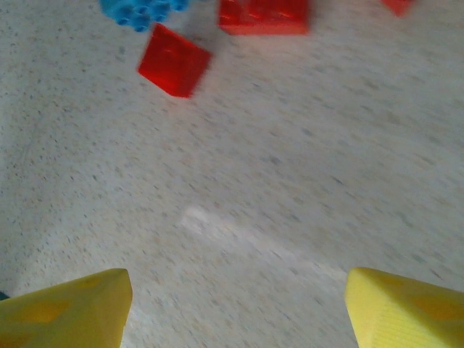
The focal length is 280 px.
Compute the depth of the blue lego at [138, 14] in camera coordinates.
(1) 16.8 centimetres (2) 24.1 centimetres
(1)
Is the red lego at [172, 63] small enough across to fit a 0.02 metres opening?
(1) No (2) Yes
(1)
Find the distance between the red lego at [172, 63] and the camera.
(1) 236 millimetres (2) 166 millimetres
(2)
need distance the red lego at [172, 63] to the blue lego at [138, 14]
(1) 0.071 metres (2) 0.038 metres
(2)
